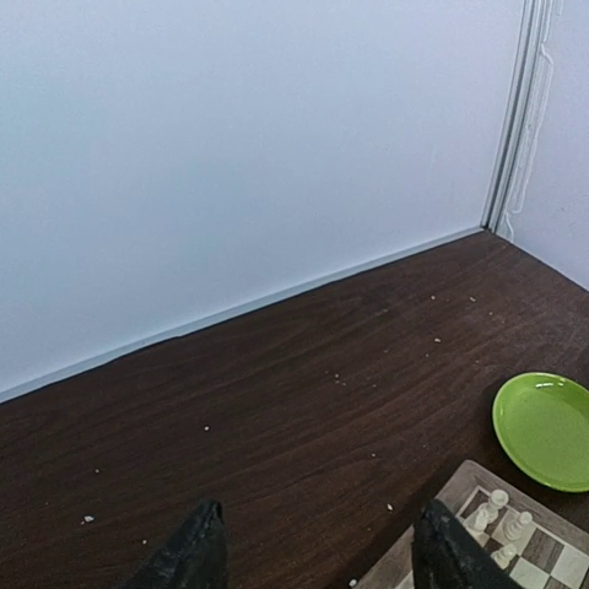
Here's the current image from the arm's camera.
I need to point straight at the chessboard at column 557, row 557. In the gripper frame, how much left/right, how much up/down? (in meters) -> 0.183 m to the right; 0.189 m down.
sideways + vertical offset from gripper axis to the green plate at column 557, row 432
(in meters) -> 0.242 m to the right; 0.179 m down.
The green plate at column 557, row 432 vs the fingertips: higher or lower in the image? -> Higher.
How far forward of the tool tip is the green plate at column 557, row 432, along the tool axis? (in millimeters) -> 216 mm.
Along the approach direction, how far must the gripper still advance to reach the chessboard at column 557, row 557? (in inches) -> 3.1 in.
